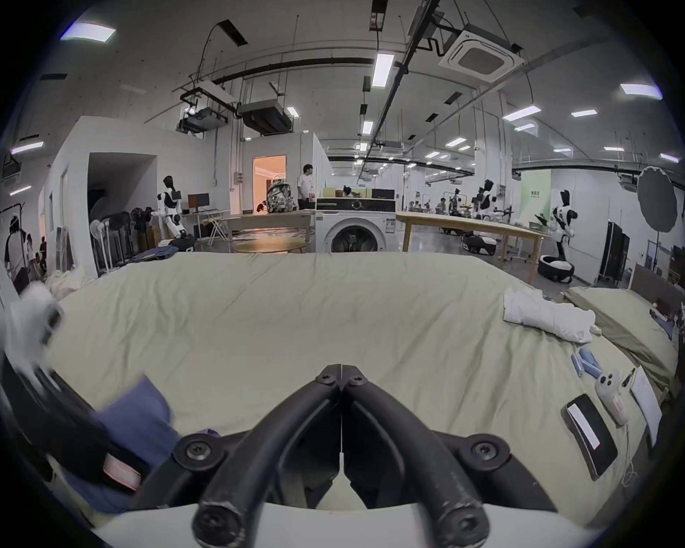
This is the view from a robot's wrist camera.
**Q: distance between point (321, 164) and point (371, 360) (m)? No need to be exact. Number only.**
7.77

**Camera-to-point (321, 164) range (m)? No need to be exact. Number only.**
6.84

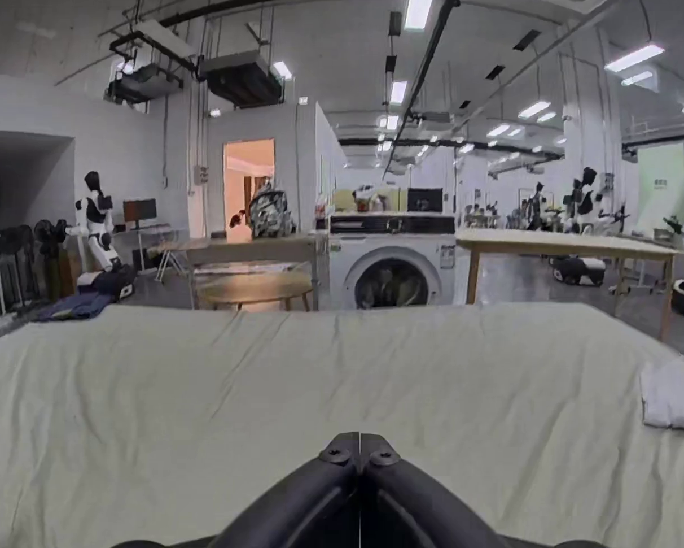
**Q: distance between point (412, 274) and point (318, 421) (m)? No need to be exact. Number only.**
1.14

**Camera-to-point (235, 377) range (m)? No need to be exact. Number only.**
0.57

